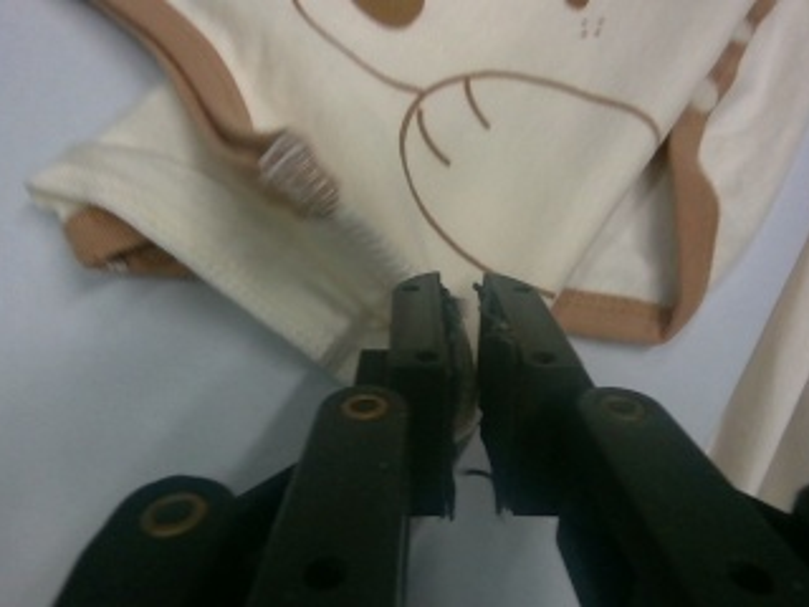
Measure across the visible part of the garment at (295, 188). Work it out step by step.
Physical span ≈ 17.1 cm
Edge pixels: (31, 188), (774, 188)
Span in the image = 774 − 31 = 743 px
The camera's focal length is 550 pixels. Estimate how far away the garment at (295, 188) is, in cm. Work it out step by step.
Distance from the camera = focal length × physical span ÷ span in the image = 550 × 17.1 ÷ 743 = 12.7 cm
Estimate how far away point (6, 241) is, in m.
0.111
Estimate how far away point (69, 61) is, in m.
0.127
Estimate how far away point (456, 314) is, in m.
0.098
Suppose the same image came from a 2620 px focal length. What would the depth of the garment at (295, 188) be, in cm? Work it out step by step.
Distance from the camera = focal length × physical span ÷ span in the image = 2620 × 17.1 ÷ 743 = 60.3 cm
